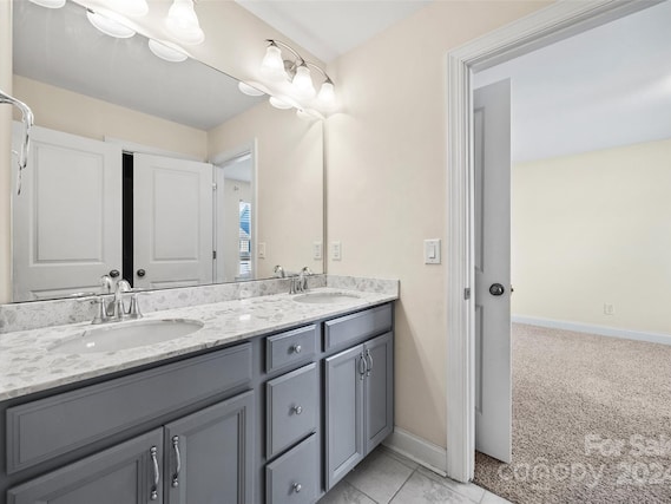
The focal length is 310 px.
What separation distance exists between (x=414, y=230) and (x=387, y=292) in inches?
14.5

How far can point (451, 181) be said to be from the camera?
1473 millimetres

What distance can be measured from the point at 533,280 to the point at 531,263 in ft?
0.76

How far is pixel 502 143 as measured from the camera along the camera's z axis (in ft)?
5.13

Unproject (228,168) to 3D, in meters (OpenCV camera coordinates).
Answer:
(-0.56, -0.44, 1.60)

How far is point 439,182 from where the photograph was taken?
154 centimetres

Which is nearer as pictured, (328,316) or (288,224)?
(328,316)

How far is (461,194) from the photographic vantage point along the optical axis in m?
1.45

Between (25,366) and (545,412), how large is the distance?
2600mm

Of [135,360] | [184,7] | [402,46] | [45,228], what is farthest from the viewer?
[402,46]

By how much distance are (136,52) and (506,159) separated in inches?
68.8

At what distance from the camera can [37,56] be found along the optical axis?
105 cm

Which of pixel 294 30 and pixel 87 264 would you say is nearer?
pixel 87 264

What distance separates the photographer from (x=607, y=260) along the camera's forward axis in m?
3.82

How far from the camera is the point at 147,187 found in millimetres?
1308

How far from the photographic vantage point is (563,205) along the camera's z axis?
13.5 ft

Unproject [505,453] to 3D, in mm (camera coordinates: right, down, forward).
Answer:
(853, 1014, 1583)

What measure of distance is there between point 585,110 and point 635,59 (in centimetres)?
81

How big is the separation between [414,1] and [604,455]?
251cm

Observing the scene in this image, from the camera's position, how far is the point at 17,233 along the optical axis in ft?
3.33

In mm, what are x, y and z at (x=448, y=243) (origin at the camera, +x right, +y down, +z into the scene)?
(537, -41, 1489)

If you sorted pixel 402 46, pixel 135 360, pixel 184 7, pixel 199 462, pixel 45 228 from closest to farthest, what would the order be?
1. pixel 135 360
2. pixel 199 462
3. pixel 45 228
4. pixel 184 7
5. pixel 402 46

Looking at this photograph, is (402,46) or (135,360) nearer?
(135,360)
